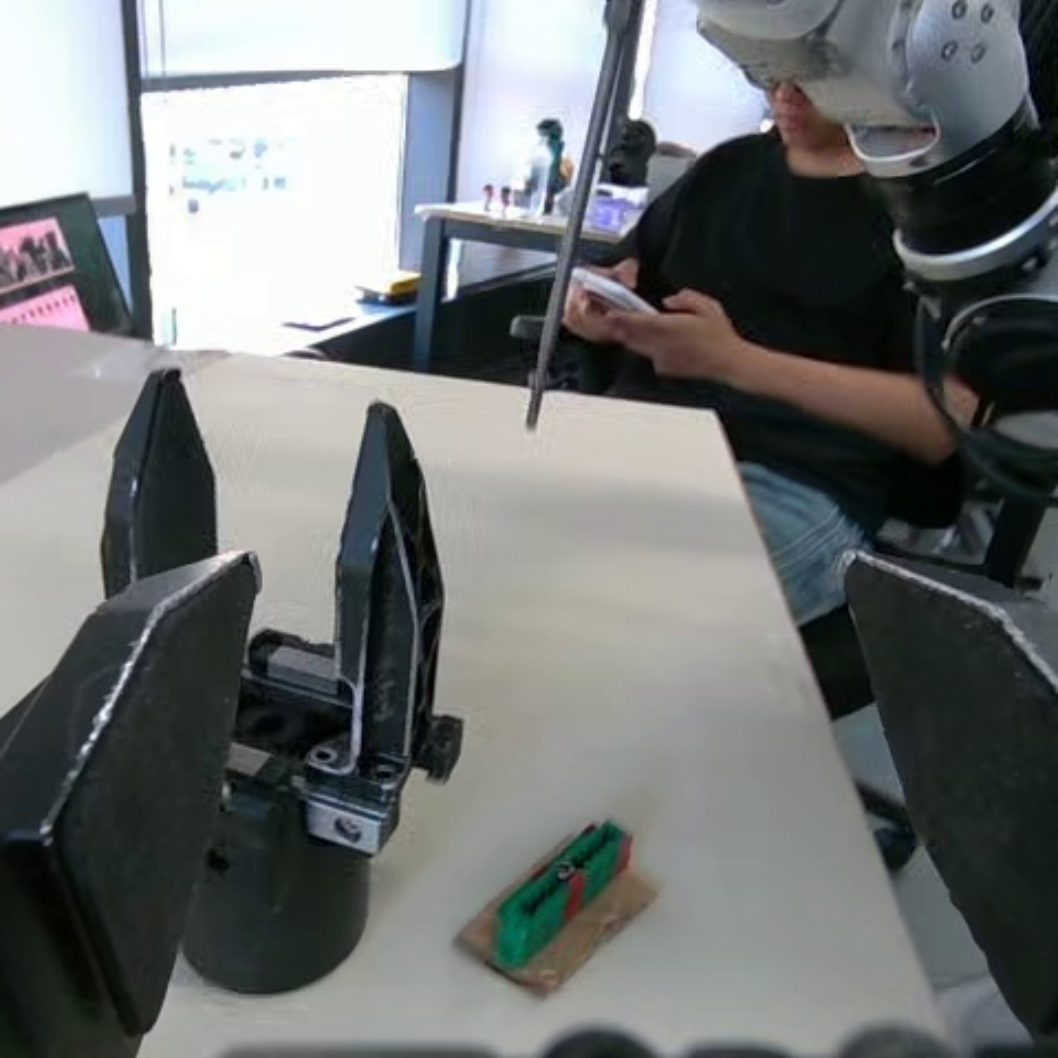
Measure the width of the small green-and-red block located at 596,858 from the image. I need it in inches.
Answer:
roughly 0.6 in
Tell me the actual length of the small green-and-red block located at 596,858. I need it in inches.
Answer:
roughly 1.8 in
